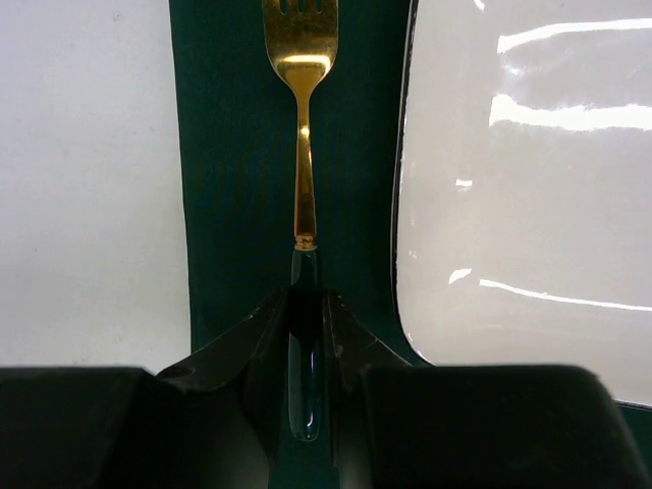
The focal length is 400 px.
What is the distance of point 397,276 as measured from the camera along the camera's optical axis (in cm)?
14.9

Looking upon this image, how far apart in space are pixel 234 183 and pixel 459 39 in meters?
0.11

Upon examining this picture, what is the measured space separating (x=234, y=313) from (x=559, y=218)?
0.486 ft

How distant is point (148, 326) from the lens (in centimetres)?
21.8

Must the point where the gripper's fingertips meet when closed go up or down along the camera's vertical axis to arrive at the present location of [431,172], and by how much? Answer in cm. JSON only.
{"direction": "up", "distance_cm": 4.5}

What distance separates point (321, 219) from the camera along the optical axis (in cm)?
17.3

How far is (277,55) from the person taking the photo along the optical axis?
0.13m

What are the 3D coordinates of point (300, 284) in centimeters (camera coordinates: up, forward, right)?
(-1.2, 14.4, -1.0)

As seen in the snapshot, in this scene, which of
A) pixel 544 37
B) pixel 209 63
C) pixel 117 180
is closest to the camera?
pixel 544 37

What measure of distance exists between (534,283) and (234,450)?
140mm

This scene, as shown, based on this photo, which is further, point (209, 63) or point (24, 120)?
point (24, 120)

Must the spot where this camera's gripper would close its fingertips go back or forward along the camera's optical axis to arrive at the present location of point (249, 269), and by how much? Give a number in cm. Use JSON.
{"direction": "forward", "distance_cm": 3.9}

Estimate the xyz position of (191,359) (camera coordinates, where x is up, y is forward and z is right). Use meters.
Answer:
(-0.022, 0.080, -0.028)

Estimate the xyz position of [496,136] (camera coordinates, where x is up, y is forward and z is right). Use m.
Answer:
(0.043, 0.150, 0.064)

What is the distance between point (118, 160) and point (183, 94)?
0.05 meters

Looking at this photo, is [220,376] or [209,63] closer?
[220,376]

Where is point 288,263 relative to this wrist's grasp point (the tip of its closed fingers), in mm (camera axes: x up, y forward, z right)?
(10, 32, -12)

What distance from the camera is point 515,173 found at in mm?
154

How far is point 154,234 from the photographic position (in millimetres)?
205

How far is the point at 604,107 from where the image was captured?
143 mm

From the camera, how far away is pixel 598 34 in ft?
0.46

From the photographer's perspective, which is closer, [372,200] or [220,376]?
[220,376]

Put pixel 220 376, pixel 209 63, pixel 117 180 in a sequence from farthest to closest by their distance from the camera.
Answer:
pixel 117 180 > pixel 209 63 > pixel 220 376

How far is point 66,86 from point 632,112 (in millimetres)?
254

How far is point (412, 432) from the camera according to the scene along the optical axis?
3.0cm

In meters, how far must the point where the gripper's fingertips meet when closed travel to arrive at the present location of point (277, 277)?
0.04

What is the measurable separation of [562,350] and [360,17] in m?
0.15
